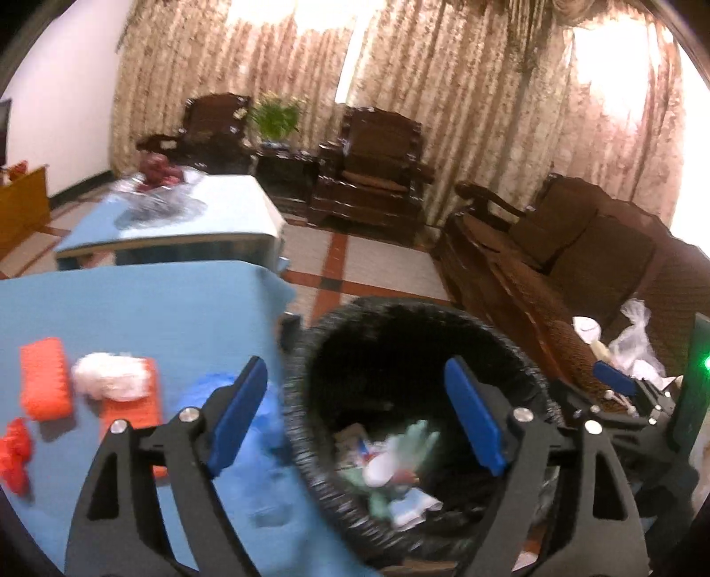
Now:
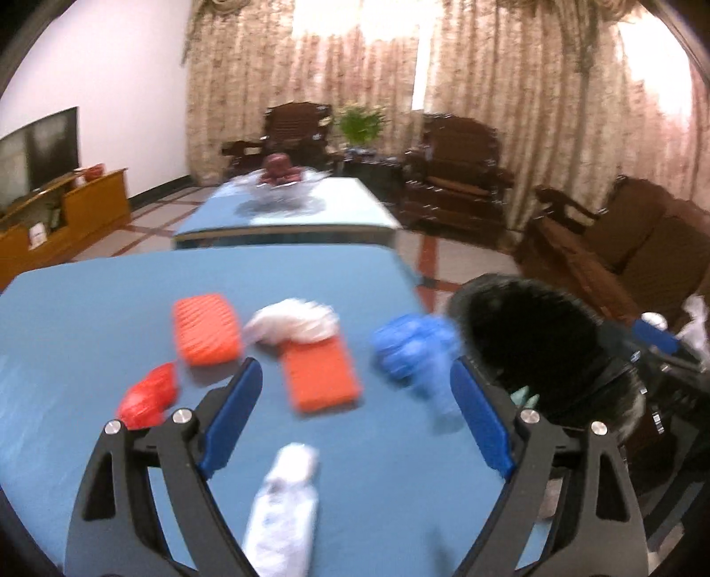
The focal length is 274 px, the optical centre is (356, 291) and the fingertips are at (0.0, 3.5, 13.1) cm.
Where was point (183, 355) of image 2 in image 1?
[26, 410]
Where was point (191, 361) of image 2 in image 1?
[33, 415]
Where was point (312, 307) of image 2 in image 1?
[123, 359]
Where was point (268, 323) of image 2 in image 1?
[81, 380]
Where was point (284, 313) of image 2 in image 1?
[94, 370]
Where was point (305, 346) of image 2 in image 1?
[122, 404]
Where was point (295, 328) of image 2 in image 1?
[104, 387]
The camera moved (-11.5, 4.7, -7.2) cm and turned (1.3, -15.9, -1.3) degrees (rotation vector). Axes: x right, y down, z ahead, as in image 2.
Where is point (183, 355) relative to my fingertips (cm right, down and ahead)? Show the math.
In image 1: (26, 410)
Lens distortion: too large to triangulate
Estimated depth ~ 24.0 cm
Right of the camera ~ -18.2 cm
Down from the camera ~ 6.7 cm
Offset = (right, down, depth) - fingertips = (-18.2, 6.7, 24.0) - (0.0, 3.5, 13.1) = (-18.2, 3.2, 10.9) cm
Would closing now pinch that exact spot? no
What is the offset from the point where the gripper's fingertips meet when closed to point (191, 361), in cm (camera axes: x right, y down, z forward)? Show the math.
In image 1: (33, 415)
Lens distortion: too large to triangulate
Estimated depth ~ 24.3 cm
Right of the camera ~ -17.3 cm
Down from the camera ~ 7.3 cm
Offset = (right, down, depth) - fingertips = (-17.3, 7.3, 24.3) - (0.0, 3.5, 13.1) = (-17.3, 3.8, 11.2) cm
Would closing now pinch that exact spot? no
